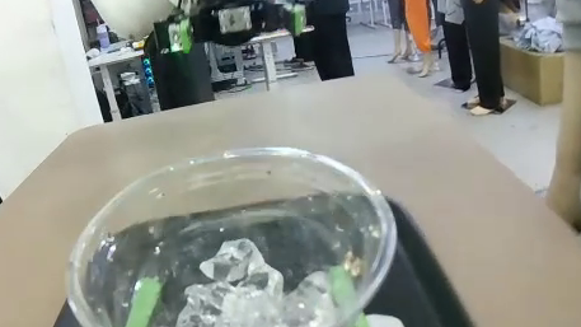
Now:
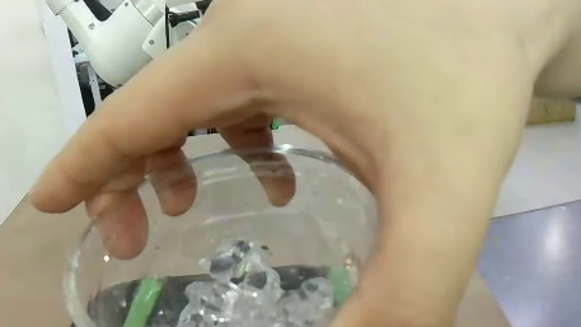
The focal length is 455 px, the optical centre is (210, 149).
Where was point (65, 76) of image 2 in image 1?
[77, 73]
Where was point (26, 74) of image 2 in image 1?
[38, 72]
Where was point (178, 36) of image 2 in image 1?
out of view
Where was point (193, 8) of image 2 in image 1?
out of view
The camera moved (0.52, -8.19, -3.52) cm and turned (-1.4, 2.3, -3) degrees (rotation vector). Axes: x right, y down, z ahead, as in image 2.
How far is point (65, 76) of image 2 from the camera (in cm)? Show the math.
Match in image 1: (77, 73)
Lens distortion: too large to triangulate
Depth ≈ 175.9 cm
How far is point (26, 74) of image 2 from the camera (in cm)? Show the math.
Match in image 1: (38, 72)
Lens distortion: too large to triangulate
Depth ≈ 164.9 cm
